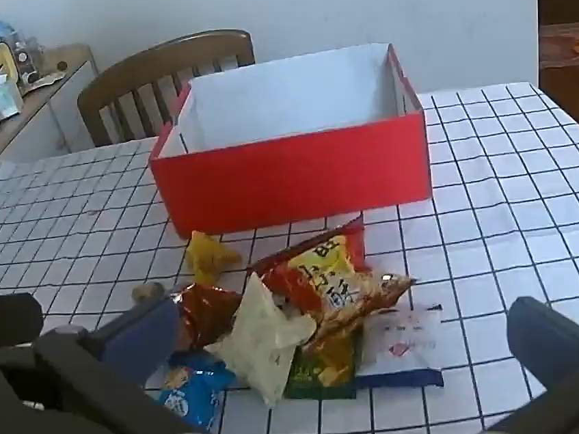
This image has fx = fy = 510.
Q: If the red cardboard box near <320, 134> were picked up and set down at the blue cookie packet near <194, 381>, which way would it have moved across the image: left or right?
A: Left
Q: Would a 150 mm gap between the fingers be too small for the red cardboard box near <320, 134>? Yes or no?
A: Yes
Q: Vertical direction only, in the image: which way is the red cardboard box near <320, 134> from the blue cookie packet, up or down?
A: Up
